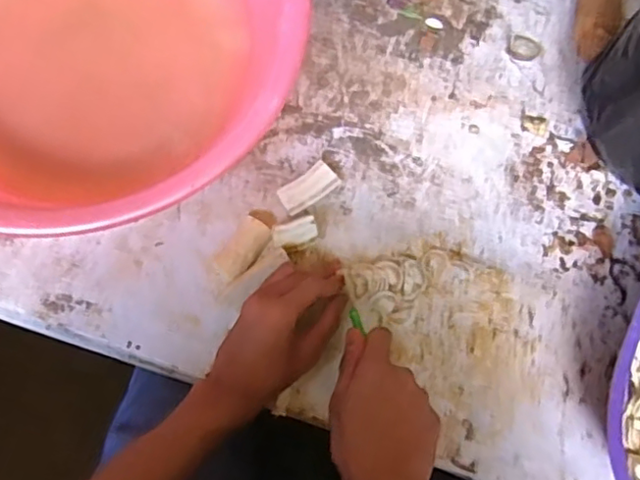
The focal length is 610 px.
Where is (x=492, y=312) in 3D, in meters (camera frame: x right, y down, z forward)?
(0.156, 0.066, 0.558)

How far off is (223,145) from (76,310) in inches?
8.28

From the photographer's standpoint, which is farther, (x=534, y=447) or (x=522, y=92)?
(x=522, y=92)

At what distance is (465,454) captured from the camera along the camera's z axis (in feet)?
1.722

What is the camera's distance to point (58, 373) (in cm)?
109.6

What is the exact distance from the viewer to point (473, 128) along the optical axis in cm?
61.3

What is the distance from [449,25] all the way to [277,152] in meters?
0.235

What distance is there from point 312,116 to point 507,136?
0.645ft

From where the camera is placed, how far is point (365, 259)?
1.846 ft

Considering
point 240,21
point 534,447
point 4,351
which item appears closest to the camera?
point 534,447

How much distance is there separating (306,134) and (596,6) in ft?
1.041

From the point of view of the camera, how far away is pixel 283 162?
1.944 ft

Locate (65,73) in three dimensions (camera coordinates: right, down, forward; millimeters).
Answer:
(-255, -167, 594)

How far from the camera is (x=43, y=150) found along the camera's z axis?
57.8 centimetres

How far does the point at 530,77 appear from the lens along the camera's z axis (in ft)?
2.079

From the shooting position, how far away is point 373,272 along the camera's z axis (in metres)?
0.553

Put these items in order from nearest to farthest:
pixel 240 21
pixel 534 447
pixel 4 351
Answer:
pixel 534 447
pixel 240 21
pixel 4 351

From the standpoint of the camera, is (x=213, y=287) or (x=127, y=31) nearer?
(x=213, y=287)

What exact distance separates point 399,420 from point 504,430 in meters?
0.143

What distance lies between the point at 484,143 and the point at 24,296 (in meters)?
0.462

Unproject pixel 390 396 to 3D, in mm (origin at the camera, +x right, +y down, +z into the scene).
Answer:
(51, 113, 443)

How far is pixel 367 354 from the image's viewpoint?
0.475m

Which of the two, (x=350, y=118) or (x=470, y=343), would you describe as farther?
(x=350, y=118)
